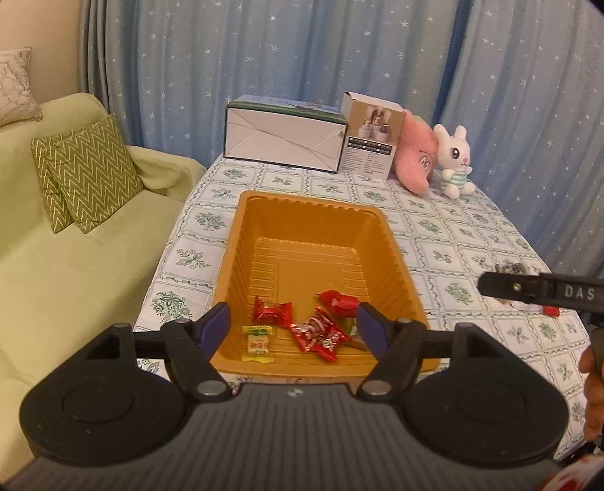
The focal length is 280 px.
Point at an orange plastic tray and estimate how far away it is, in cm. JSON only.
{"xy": [290, 247], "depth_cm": 42.1}
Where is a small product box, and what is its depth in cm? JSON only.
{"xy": [374, 120], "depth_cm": 59.1}
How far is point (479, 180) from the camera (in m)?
0.88
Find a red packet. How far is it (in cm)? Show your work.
Location: (340, 306)
Opposite edges: (333, 315), (340, 293)
Apparent size = √((340 - 333)² + (315 - 293)²) = 23 px
True size ≈ 2.7 cm
Distance from the camera = focal length · true size / apparent size = 280 · 2.7 / 23 = 32.9 cm
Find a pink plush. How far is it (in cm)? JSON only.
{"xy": [416, 152], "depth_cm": 64.2}
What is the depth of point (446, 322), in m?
0.34
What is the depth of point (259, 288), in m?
0.35
